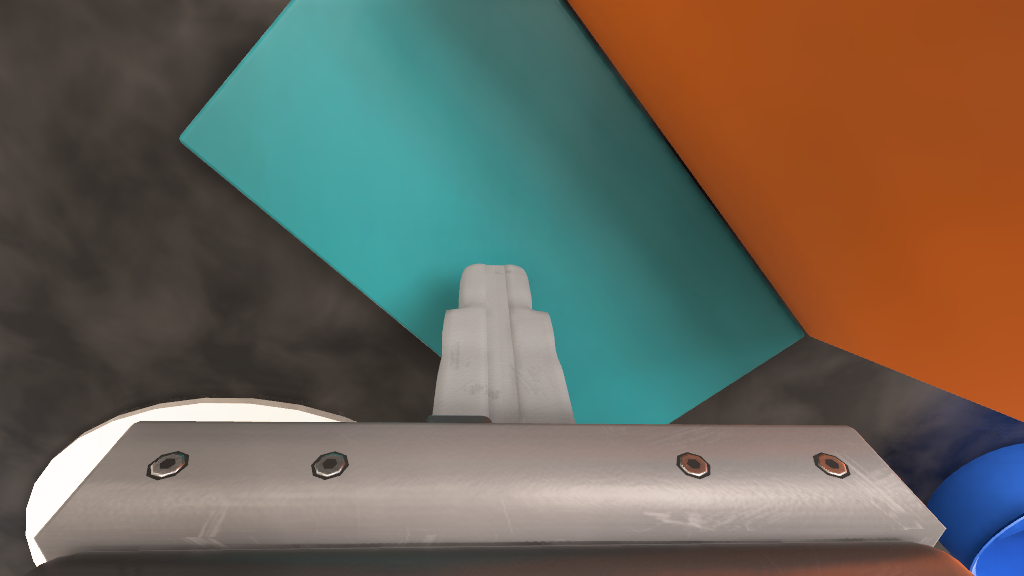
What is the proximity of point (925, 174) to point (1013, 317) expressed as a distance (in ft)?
0.146

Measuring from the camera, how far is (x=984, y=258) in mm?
107

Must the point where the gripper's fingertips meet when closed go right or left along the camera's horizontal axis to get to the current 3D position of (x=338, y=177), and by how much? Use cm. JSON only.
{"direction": "left", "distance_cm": 5.3}

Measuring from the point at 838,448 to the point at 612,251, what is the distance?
0.396ft

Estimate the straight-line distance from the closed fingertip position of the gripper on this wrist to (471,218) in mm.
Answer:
33

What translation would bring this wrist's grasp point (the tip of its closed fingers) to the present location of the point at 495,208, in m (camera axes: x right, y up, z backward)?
(0.000, 0.030, -0.016)

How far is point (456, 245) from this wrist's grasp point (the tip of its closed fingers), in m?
0.031

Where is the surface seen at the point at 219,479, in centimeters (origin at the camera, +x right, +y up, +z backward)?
(-3.8, -2.5, -6.4)

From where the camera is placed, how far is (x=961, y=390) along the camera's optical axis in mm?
156

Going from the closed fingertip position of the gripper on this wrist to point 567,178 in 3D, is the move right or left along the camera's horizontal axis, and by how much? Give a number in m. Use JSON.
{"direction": "right", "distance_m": 0.026}

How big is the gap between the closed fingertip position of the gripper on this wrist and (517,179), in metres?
0.042

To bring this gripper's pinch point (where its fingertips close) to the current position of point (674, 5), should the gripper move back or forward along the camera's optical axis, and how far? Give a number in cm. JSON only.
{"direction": "back", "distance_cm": 4.6}

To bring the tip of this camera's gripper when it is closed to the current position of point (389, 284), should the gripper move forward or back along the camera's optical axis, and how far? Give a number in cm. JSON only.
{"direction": "forward", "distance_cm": 2.8}

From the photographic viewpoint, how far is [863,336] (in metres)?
0.176

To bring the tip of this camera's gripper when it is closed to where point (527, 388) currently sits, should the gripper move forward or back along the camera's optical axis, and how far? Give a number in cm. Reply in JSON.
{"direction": "back", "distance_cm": 6.0}

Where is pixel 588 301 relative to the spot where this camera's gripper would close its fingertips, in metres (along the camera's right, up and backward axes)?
(0.036, -0.004, -0.036)

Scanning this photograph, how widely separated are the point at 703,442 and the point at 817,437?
1.9 cm

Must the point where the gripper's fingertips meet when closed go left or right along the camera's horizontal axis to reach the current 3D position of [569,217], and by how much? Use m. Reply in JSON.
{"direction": "right", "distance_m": 0.027}

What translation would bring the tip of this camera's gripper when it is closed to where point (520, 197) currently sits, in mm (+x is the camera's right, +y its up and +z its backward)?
(9, 33, -15)

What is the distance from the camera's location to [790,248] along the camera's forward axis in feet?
0.545
